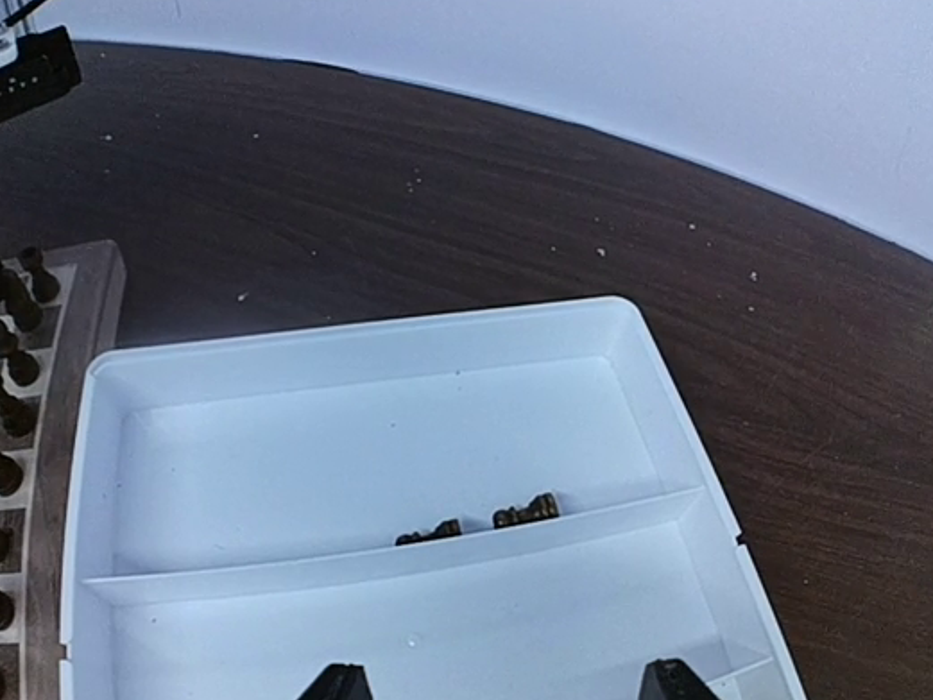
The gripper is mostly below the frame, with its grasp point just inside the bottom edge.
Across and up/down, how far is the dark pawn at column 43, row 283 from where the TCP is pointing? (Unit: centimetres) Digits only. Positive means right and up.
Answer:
(-25.1, 2.2)
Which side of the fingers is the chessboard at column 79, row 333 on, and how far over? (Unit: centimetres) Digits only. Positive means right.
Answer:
-22.0
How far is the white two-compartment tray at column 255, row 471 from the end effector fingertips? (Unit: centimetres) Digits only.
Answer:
20.1
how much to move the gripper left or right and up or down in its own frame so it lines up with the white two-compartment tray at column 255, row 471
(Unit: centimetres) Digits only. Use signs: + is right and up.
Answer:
(-11.2, -6.0)
